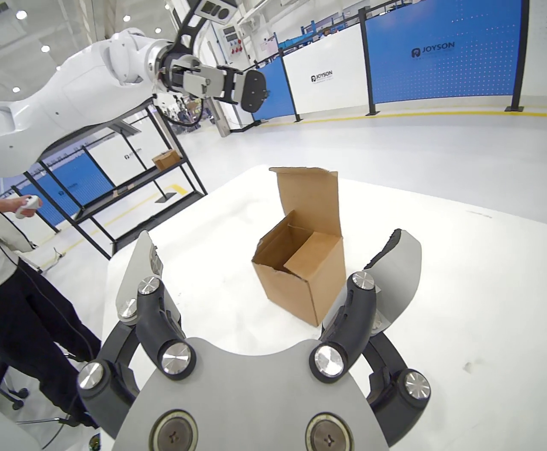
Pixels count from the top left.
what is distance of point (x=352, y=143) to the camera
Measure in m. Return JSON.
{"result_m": 2.242}
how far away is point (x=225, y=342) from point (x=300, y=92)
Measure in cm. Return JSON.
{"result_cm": 372.1}
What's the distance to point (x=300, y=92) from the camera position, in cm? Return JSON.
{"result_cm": 317.0}
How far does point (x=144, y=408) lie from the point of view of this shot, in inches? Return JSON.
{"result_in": 2.0}
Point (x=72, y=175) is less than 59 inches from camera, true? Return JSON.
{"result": false}
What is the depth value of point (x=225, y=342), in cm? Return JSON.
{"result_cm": 27.9}
